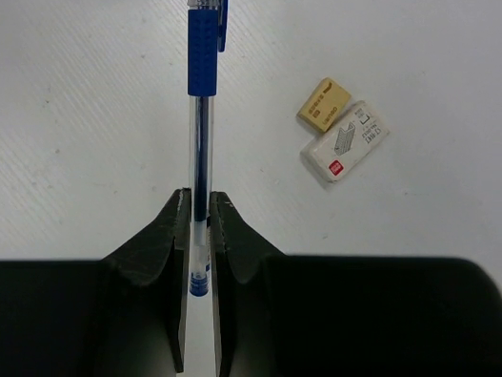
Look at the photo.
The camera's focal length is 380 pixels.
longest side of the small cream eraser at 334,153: 6 cm
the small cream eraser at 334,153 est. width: 3 cm
